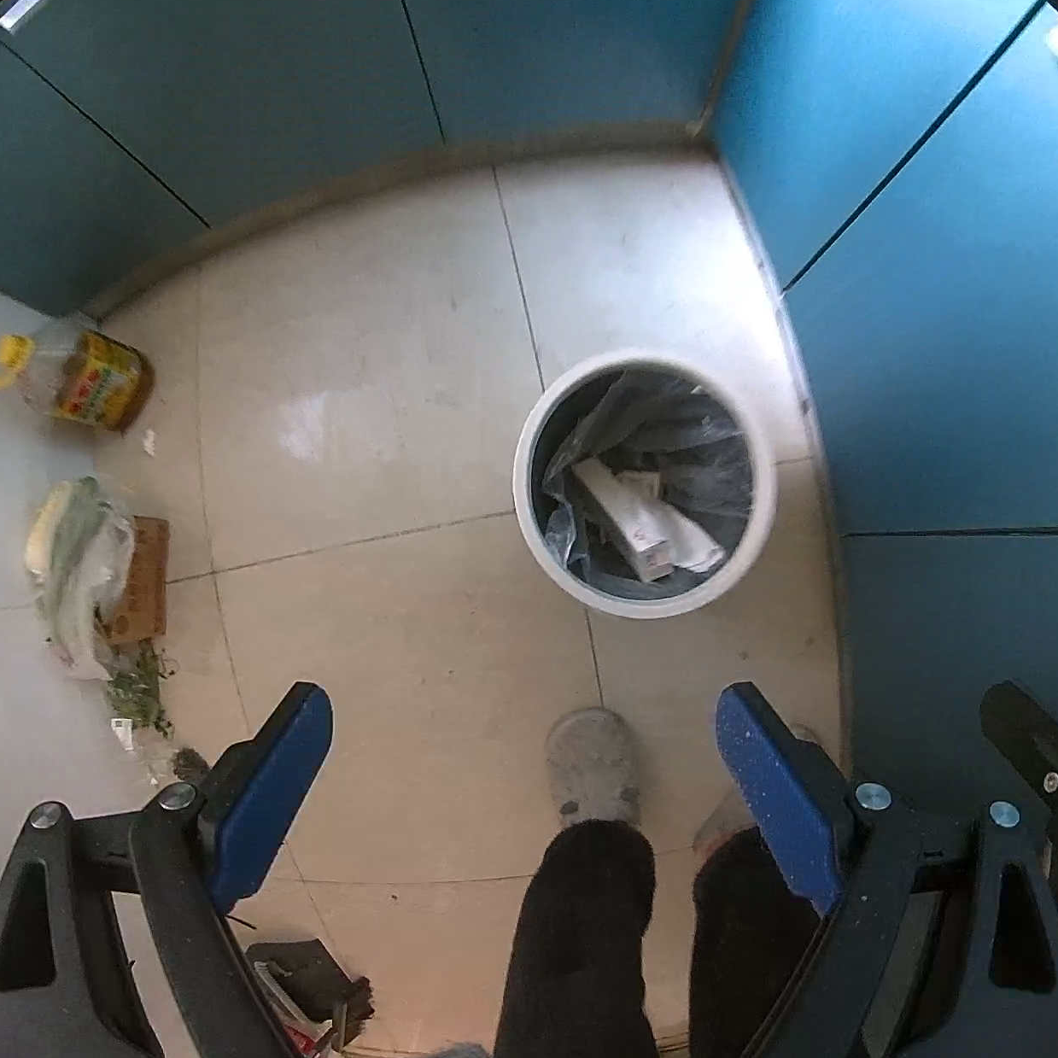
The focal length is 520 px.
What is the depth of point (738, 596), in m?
0.734
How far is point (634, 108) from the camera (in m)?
0.590
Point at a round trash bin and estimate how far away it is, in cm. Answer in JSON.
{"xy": [585, 385], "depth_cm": 49.5}
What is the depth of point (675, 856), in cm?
73.9
